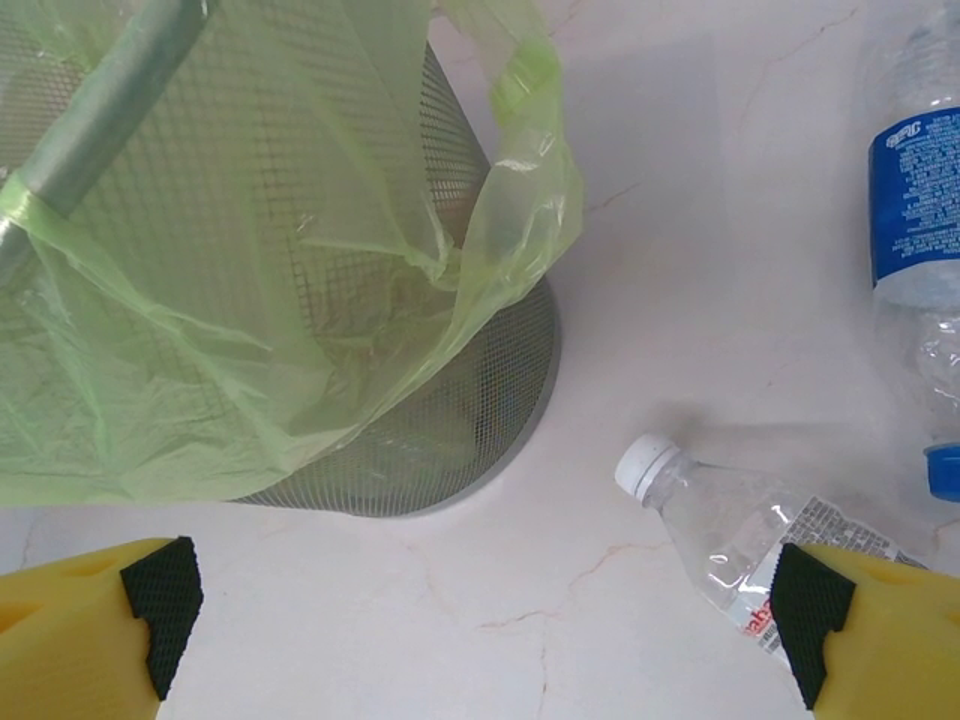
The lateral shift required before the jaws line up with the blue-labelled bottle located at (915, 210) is 18.9 centimeters right.
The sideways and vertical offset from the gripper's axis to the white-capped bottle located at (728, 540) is 9.7 centimeters right and 9.6 centimeters down.
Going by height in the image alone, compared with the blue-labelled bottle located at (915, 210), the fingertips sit lower.
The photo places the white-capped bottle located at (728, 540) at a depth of 23.2 centimeters.
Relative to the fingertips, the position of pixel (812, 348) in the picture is higher.
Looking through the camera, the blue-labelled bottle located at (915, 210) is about 25.6 centimeters away.
